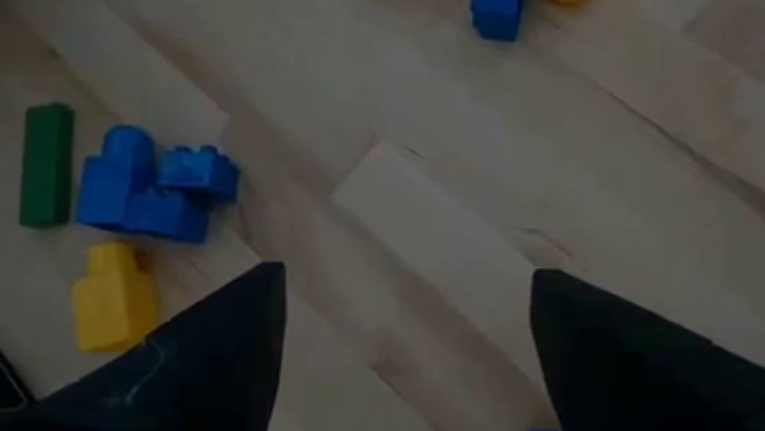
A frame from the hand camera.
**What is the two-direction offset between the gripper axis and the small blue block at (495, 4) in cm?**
right: 5.8, then up: 3.0

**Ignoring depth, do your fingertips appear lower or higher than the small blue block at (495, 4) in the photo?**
lower

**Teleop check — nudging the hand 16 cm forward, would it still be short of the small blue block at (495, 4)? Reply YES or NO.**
YES

